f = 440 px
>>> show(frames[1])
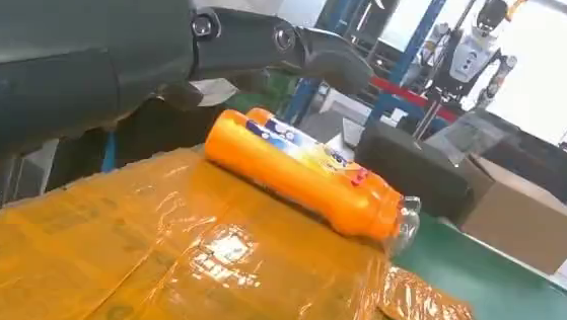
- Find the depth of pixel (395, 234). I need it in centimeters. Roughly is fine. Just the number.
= 58
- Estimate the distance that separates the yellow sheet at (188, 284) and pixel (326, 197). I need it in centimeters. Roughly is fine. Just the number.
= 26
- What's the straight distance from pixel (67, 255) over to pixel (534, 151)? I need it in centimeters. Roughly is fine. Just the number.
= 204
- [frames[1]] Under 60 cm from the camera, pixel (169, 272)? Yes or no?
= yes
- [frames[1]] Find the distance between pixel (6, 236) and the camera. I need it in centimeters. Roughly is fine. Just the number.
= 30
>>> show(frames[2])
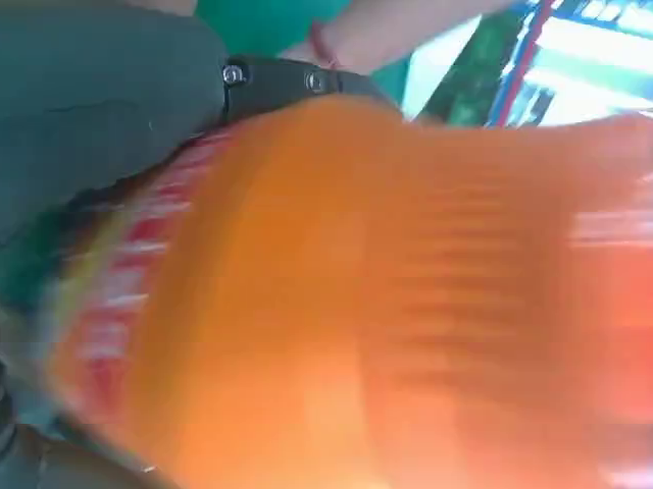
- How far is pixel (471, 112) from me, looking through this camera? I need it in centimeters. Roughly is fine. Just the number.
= 264
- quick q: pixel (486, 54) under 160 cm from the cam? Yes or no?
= no
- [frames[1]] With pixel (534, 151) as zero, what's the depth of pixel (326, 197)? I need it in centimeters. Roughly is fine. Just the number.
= -136
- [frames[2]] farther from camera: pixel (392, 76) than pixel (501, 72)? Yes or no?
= no
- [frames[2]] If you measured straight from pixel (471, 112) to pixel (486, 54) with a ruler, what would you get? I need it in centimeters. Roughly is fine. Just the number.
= 35
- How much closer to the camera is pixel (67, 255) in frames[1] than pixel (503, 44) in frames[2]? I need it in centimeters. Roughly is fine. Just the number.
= 202
